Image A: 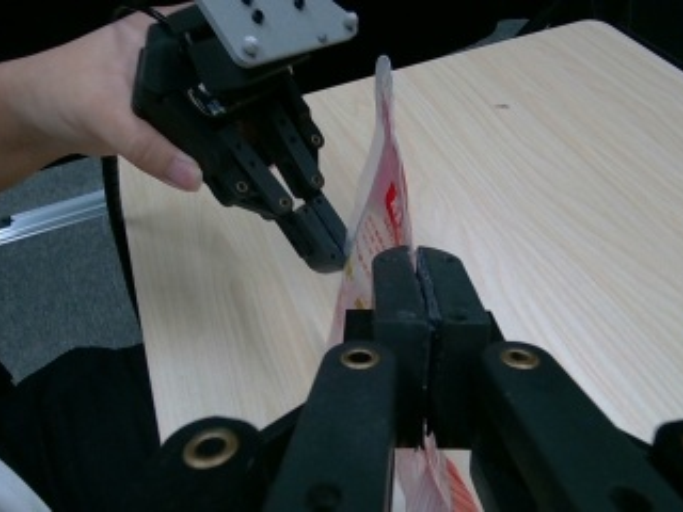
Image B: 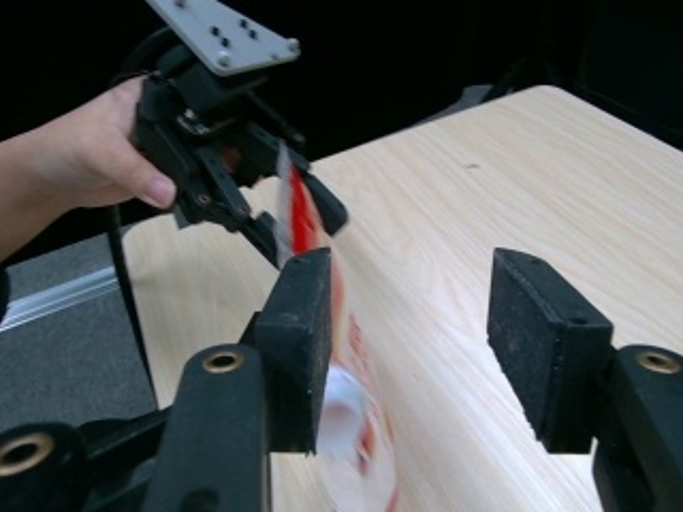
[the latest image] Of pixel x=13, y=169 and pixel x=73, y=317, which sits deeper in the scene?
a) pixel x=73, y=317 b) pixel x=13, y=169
a
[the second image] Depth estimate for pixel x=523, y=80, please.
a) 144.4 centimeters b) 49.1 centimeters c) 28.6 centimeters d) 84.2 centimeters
a
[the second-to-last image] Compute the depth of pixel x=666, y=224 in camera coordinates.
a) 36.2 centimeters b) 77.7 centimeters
a
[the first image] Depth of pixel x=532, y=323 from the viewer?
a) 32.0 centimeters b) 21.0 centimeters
a
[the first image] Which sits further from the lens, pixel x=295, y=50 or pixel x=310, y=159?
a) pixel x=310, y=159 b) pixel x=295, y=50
a
